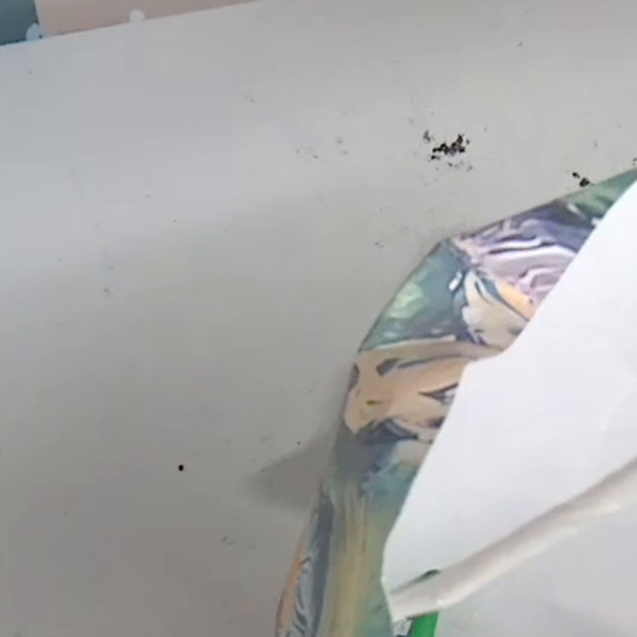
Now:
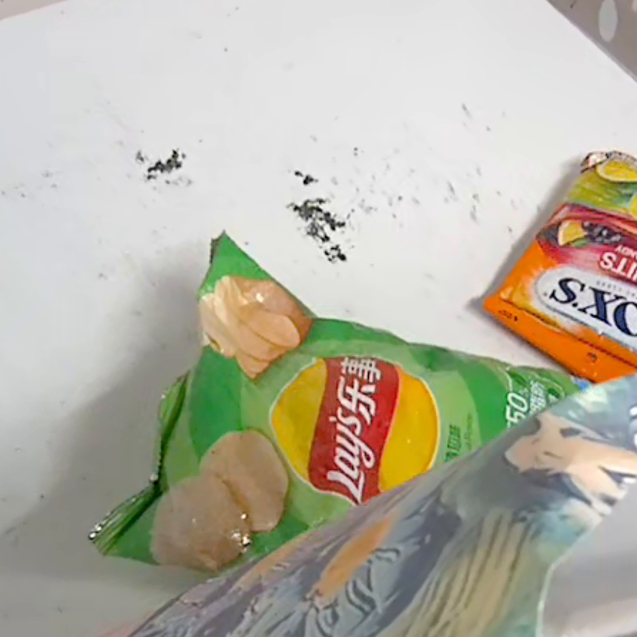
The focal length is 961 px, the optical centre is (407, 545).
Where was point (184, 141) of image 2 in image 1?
[470, 128]
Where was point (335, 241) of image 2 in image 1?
hidden
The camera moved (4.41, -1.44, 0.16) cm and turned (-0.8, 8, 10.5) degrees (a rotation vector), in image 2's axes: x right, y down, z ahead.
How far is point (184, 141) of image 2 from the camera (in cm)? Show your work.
In image 1: (470, 128)
Lens distortion: small, but non-square pixels can throw off triangulation
Depth: about 55.5 cm
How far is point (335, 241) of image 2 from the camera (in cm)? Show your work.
In image 1: hidden, so can't triangulate
Depth: about 54.3 cm
